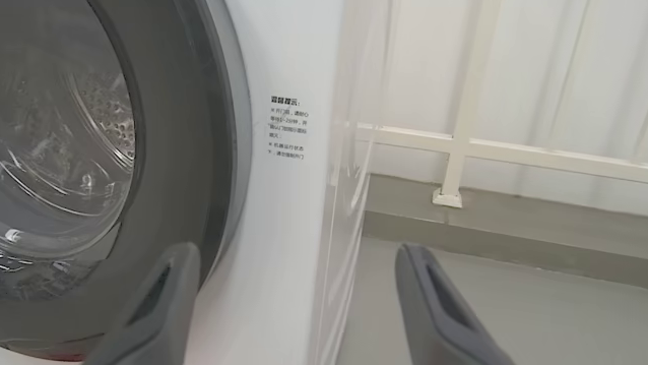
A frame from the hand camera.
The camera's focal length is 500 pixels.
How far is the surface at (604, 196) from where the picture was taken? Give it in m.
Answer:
approximately 1.409 metres
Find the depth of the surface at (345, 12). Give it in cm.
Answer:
approximately 35.6 centimetres
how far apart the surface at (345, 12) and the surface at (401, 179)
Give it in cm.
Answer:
approximately 111.5 centimetres
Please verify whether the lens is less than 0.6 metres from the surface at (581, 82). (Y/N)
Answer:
N
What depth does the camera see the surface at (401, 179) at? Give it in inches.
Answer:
approximately 57.0 inches
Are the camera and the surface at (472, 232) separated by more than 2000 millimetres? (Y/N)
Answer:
N
